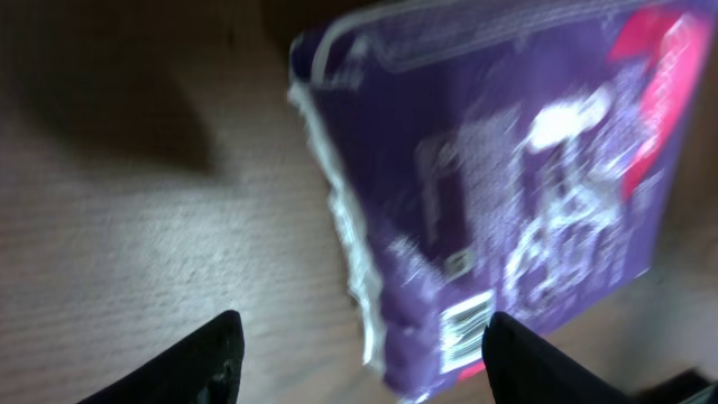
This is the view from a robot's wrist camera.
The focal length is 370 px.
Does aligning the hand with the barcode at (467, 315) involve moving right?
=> yes
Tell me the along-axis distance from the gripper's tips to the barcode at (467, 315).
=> About 0.017 m, forward only.
